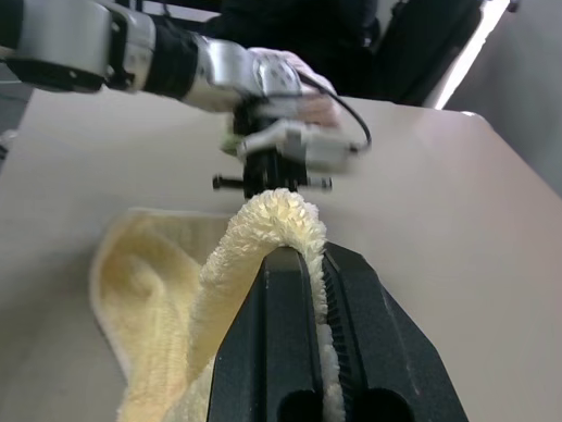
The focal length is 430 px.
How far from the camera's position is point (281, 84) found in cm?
40.0

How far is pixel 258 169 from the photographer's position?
376mm

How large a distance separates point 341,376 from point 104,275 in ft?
1.080

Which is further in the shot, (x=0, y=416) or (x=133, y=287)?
(x=133, y=287)

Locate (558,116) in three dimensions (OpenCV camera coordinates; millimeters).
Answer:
(577, -196, 913)

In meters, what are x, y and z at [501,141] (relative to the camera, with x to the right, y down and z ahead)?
(0.392, -0.123, 0.778)

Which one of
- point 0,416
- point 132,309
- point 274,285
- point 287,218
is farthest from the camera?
point 132,309

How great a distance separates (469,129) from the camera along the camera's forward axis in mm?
785

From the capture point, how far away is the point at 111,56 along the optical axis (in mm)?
321

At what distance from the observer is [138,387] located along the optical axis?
0.946ft

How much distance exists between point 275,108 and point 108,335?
9.32 inches

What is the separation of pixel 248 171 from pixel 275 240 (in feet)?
0.971

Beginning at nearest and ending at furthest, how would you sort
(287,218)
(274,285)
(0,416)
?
1. (274,285)
2. (287,218)
3. (0,416)

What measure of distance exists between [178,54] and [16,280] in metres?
0.224

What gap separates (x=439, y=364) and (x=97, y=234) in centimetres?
37.5

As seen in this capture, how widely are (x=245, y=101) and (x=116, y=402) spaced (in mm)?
265

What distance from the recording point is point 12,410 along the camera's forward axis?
0.875 feet

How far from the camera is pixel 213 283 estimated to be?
116 millimetres

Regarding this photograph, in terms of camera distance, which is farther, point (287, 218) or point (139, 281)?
point (139, 281)

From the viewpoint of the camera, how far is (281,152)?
37.1cm

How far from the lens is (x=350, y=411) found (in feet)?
0.202

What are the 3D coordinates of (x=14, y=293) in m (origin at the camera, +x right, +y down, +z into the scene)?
(-0.207, 0.064, 0.324)

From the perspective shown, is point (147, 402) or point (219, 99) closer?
point (147, 402)
